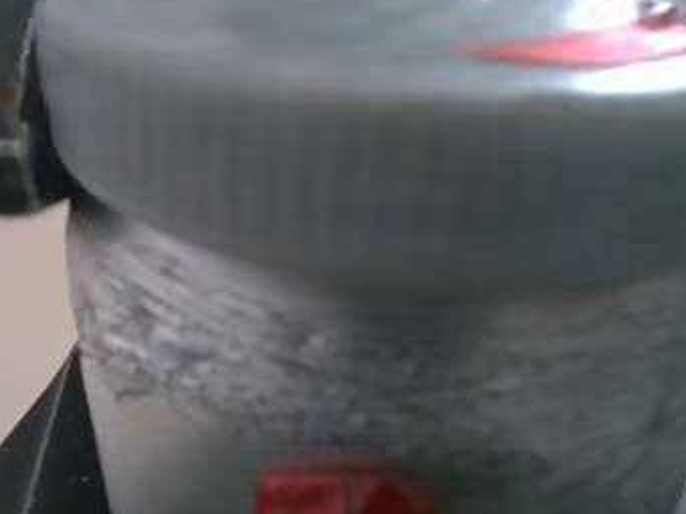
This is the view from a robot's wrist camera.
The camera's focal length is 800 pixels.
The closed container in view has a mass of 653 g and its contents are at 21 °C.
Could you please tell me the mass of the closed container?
653 g
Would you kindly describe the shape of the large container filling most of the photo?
Roughly cylindrical
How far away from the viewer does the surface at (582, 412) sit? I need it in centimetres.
6 cm
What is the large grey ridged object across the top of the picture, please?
A lid
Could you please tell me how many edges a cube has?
12 edges
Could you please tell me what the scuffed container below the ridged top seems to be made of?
It seems to be made of clear or translucent plastic or glass, though the blur makes it hard to be certain.
